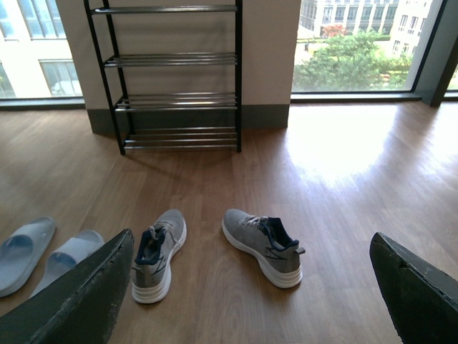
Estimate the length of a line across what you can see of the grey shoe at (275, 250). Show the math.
Real size ≈ 24.0 cm
Edge pixels: (232, 209), (301, 275)
Apparent size = √((301 - 232)² + (275 - 209)²) = 95 px
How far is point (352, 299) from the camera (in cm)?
63.0
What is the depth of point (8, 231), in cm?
79.7
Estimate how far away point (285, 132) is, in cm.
135.5
